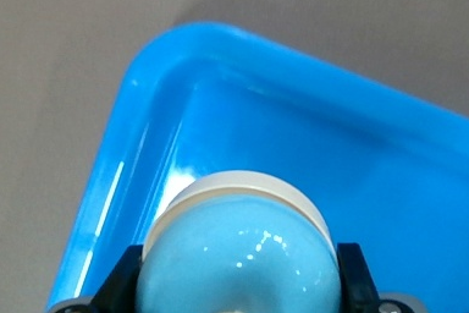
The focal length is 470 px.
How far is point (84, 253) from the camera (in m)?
0.191
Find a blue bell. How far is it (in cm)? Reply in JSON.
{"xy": [237, 291], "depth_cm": 11.2}
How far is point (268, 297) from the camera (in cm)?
11.2
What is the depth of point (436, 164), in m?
0.216
